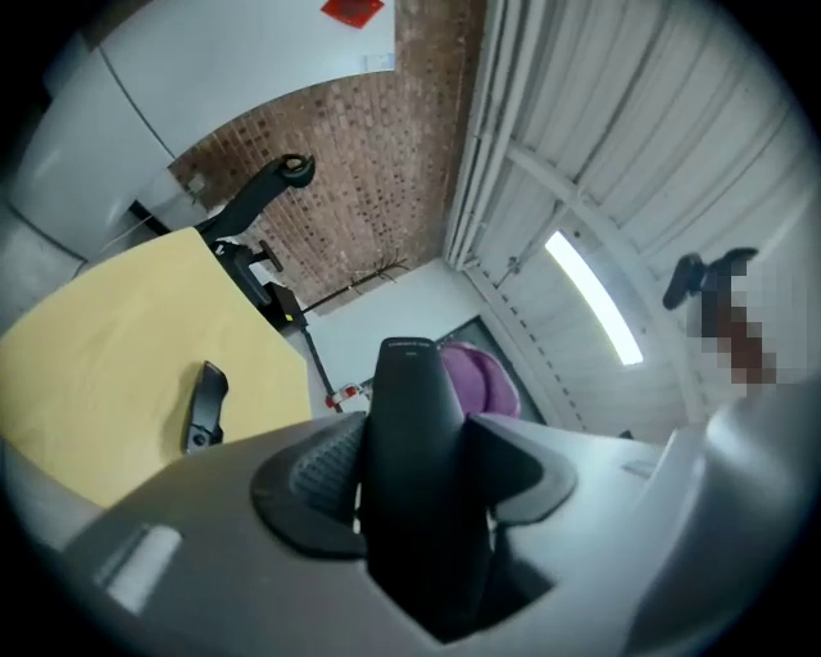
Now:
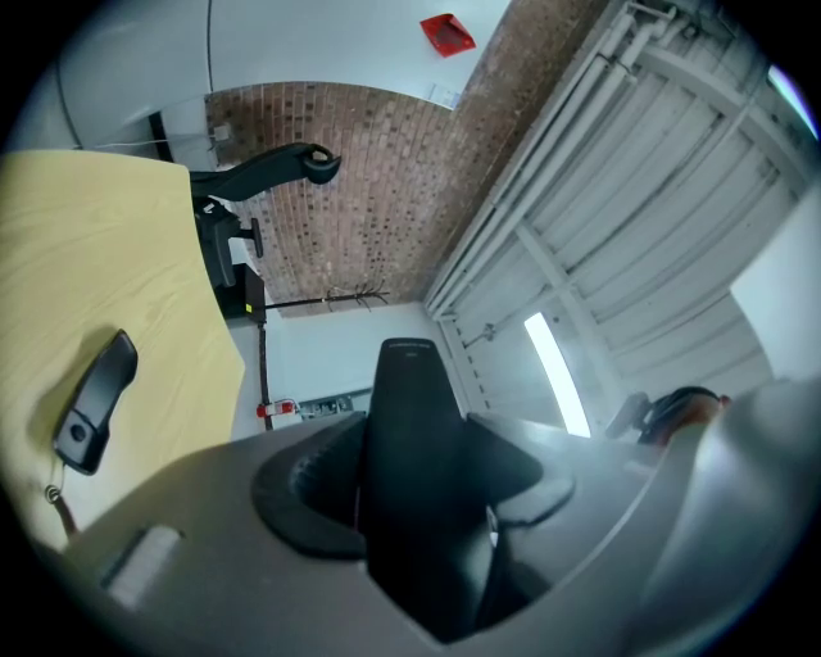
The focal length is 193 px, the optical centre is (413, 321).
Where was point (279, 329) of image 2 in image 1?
[320, 326]
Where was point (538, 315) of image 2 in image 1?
[556, 234]
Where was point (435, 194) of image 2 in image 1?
[414, 148]
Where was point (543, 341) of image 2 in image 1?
[569, 260]
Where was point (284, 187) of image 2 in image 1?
[274, 203]
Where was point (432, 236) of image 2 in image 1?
[428, 189]
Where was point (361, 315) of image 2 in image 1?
[388, 288]
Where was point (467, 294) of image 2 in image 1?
[482, 234]
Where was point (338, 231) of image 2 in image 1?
[338, 220]
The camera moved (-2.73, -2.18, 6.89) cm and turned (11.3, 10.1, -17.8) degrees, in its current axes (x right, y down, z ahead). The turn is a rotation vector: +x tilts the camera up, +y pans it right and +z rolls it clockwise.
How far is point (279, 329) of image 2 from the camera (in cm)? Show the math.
Same point in image 1: (320, 326)
Lens distortion: too large to triangulate
Estimated depth ≈ 237.5 cm
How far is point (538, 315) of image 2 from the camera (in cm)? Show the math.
Same point in image 1: (556, 234)
Lens distortion: too large to triangulate
Estimated depth ≈ 133.6 cm
